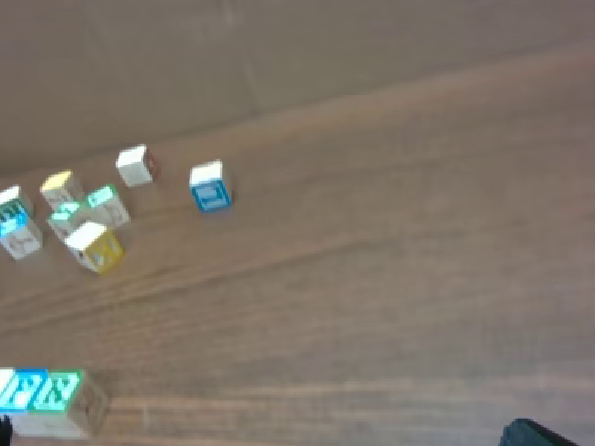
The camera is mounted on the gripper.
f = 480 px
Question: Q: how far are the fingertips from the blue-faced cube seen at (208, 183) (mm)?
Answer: About 350 millimetres.

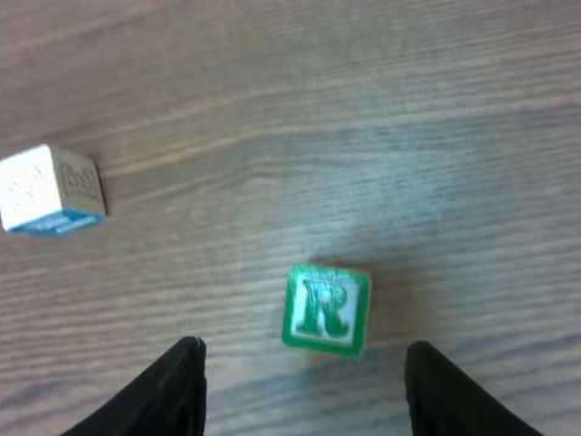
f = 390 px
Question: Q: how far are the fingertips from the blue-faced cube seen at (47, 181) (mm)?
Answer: About 145 millimetres.

